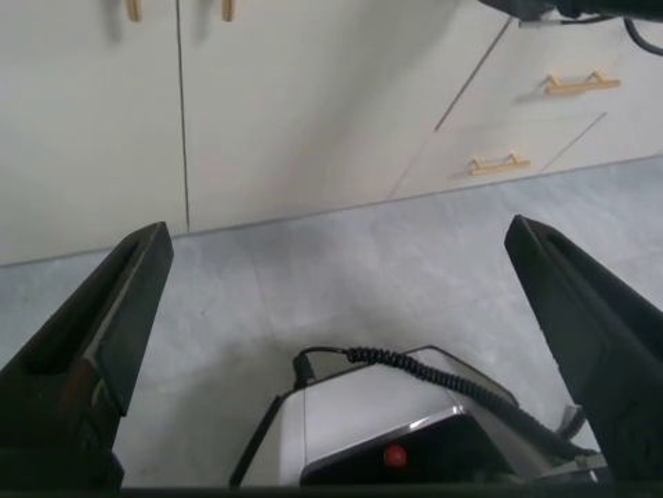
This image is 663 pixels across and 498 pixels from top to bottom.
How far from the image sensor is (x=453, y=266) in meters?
1.03

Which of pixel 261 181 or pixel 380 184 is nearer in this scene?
pixel 261 181

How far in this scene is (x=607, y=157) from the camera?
1059mm

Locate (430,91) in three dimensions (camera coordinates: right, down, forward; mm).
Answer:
(128, -204, 596)

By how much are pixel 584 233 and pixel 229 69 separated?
105.9cm

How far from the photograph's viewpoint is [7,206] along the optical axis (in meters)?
0.52

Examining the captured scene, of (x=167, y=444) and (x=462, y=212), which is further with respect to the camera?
(x=462, y=212)

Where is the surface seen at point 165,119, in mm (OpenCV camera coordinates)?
(-181, -140, 482)

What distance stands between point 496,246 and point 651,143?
0.42 metres

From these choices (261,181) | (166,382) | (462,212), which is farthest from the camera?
(462,212)

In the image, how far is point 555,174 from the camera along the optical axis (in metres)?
1.23

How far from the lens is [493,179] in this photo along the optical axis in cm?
95.8

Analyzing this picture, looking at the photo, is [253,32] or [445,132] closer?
[253,32]

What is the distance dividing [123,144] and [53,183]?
10.4 centimetres

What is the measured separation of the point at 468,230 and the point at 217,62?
2.586 ft

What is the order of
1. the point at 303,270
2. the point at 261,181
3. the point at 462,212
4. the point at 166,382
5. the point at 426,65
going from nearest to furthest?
the point at 426,65, the point at 261,181, the point at 166,382, the point at 303,270, the point at 462,212

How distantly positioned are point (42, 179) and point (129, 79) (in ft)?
0.59

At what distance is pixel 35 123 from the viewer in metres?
0.43

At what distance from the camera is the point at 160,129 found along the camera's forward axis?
49.3 cm

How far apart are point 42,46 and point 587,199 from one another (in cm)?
127.0

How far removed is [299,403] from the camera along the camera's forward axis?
0.61 meters

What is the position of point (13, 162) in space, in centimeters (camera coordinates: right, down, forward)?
(-33.8, -9.2, 45.9)

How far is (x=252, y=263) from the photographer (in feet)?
2.86
